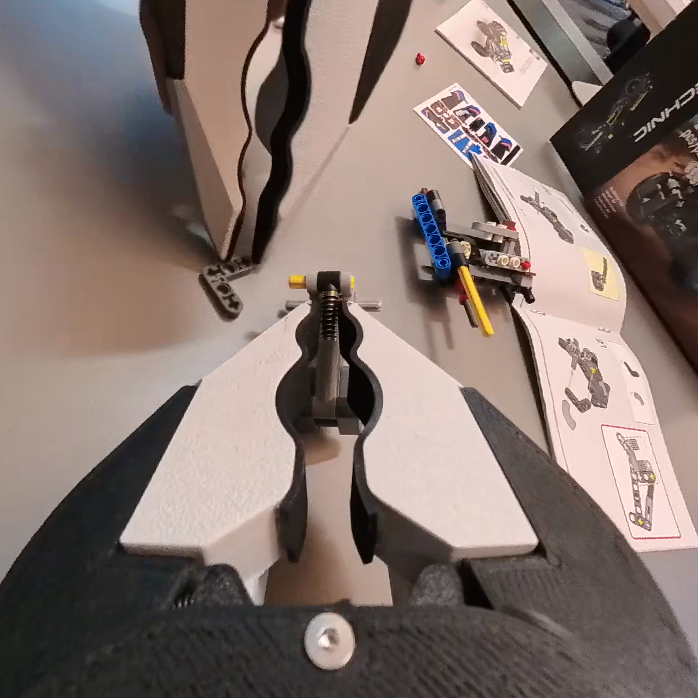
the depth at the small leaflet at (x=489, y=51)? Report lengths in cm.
41.4 cm
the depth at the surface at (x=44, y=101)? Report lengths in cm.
16.7 cm
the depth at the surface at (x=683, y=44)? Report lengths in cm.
30.4 cm
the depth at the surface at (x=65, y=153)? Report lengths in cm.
16.3 cm
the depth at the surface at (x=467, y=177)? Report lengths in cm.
30.1 cm
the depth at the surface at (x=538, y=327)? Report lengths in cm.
25.6 cm
